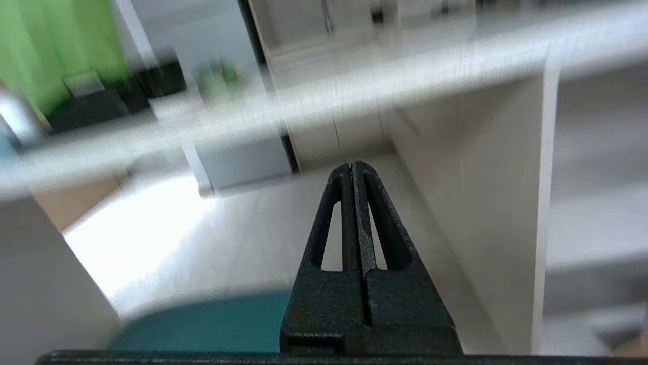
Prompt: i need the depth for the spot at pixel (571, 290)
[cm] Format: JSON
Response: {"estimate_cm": 88.2}

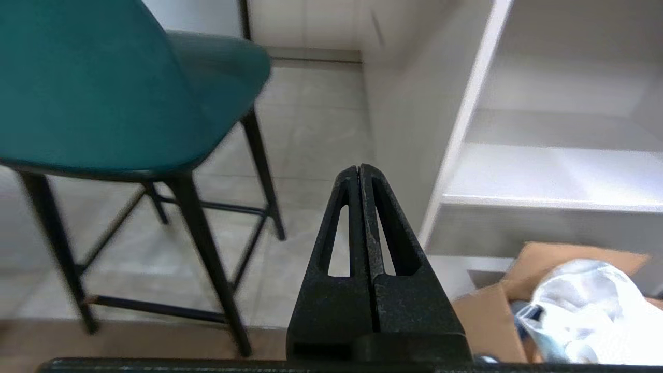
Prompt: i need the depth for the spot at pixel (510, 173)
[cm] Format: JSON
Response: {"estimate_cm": 60.5}

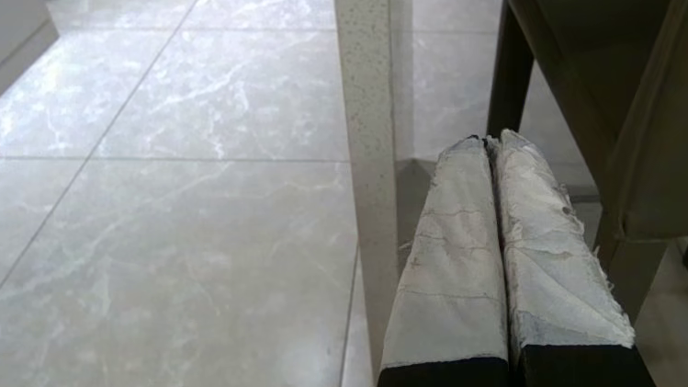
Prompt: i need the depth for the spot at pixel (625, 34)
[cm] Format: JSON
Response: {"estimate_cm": 50.2}

